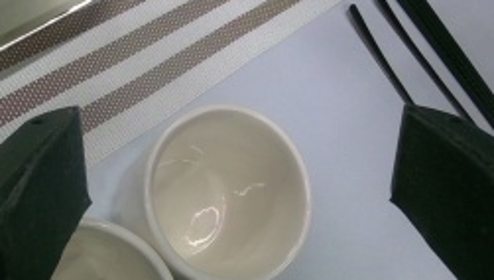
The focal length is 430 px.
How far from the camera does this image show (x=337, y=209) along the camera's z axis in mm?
249

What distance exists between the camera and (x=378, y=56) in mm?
296

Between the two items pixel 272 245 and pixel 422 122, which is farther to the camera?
pixel 272 245

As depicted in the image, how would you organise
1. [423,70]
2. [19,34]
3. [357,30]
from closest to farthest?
[19,34] < [357,30] < [423,70]

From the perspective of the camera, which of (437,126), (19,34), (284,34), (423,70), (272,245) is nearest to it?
(437,126)

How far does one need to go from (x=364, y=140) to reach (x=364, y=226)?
5.1cm

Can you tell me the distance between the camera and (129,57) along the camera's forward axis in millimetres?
212

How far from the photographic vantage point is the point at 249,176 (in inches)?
7.35

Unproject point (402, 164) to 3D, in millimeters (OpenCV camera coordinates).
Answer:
(34, 5, 101)

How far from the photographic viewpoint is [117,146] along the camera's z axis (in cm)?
19.8

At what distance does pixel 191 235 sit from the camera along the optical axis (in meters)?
0.201

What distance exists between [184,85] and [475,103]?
224 mm

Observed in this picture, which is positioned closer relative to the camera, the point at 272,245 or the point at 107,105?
the point at 272,245

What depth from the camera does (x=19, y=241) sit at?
6.5 cm

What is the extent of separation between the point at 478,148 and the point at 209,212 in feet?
0.464

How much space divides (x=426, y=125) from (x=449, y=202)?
1.6 cm

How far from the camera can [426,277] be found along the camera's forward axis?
0.265 m

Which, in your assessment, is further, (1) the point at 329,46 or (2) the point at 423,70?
(2) the point at 423,70

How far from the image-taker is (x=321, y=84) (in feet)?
0.880

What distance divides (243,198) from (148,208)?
0.072 meters

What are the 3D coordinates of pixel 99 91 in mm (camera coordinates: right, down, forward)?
(-72, -23, 201)

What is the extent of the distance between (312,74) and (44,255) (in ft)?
0.708

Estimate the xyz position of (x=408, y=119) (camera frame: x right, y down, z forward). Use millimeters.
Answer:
(35, -5, 97)
